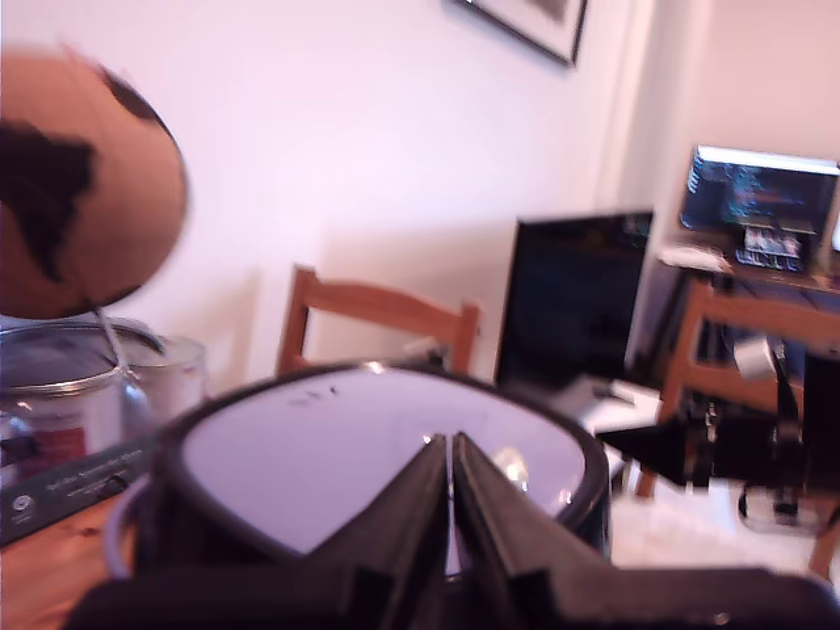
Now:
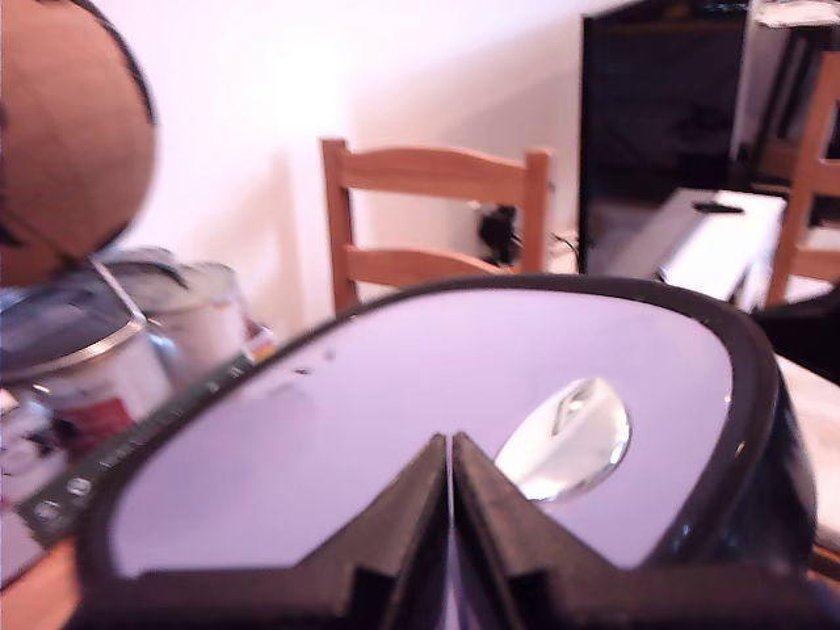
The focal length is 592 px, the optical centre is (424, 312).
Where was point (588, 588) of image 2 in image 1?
on the gripper
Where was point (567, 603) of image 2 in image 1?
on the gripper
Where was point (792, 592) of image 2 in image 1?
on the gripper
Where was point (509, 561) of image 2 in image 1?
on the gripper
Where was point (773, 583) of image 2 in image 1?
on the gripper
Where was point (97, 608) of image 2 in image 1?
on the gripper
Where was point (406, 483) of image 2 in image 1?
on the gripper
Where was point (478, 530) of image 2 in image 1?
on the gripper
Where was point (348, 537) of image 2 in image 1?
on the gripper
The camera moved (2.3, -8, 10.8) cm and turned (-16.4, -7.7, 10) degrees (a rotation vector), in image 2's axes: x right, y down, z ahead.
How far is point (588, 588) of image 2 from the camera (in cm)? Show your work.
Match in image 1: it moves with the camera, so can't triangulate
Estimated depth ≈ 5.5 cm
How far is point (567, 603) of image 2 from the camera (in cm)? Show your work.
Match in image 1: it moves with the camera, so can't triangulate
Estimated depth ≈ 5.3 cm
